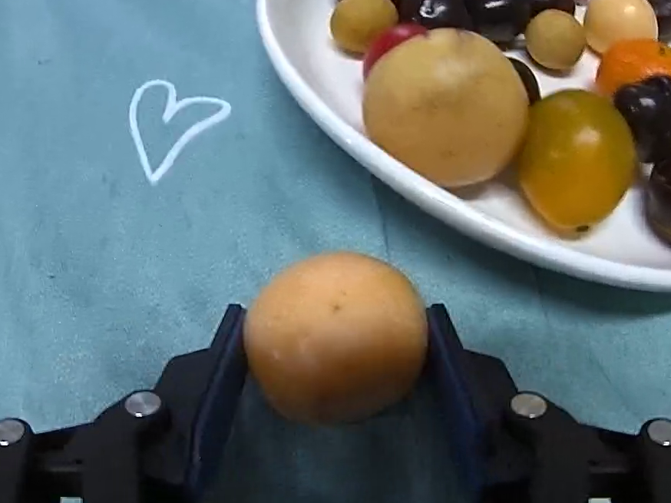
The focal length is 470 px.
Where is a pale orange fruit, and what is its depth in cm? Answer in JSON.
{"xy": [335, 338], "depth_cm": 9.7}
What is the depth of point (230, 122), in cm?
16.9
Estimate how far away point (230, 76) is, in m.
0.18
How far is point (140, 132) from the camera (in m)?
0.17
